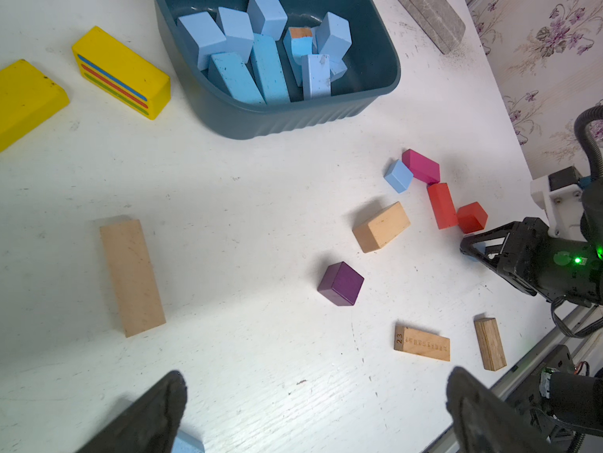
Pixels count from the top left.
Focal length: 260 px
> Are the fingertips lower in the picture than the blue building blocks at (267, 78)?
yes
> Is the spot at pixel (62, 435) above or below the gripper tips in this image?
below
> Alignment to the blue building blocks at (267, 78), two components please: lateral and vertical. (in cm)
5.3 centimeters to the left; 9.7 centimeters up
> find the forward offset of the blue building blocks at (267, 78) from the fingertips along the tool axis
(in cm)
approx. 25.2 centimeters
